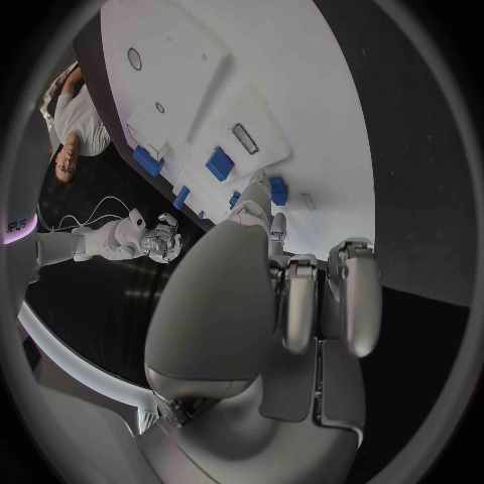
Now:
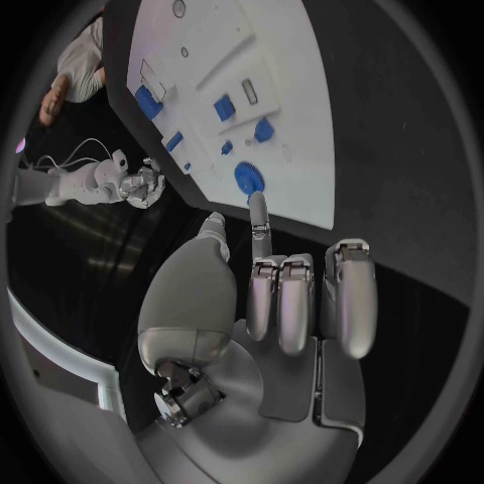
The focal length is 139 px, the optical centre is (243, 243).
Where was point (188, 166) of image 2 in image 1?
[202, 214]
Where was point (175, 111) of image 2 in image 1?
[176, 165]
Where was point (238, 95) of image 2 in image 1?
[232, 145]
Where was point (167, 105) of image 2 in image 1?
[168, 159]
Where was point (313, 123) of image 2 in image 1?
[341, 164]
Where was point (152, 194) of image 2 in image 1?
[172, 250]
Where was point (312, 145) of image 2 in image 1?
[341, 192]
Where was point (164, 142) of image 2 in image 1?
[175, 193]
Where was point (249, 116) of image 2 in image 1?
[252, 168]
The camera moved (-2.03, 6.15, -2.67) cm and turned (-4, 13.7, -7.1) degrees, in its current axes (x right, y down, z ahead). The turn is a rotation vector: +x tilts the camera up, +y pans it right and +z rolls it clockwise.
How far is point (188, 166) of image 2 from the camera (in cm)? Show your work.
In image 1: (202, 214)
Lens distortion: too large to triangulate
Depth: about 29.3 cm
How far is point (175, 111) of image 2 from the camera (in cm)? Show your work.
In image 1: (176, 165)
Lens distortion: too large to triangulate
Depth: about 19.9 cm
